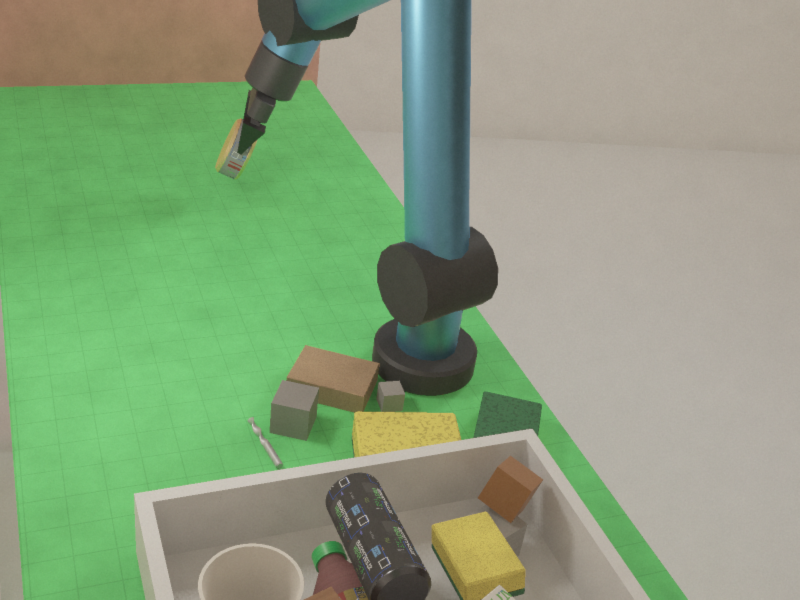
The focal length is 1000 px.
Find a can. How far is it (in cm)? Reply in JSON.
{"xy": [376, 540], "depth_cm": 83.1}
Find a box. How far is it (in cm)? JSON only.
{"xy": [336, 377], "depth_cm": 114.2}
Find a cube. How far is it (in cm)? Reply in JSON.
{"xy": [510, 489], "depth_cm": 94.8}
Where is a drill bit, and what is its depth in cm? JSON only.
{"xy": [266, 444], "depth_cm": 106.3}
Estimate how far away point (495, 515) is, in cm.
96.2
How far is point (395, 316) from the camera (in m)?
1.15
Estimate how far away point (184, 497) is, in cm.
89.6
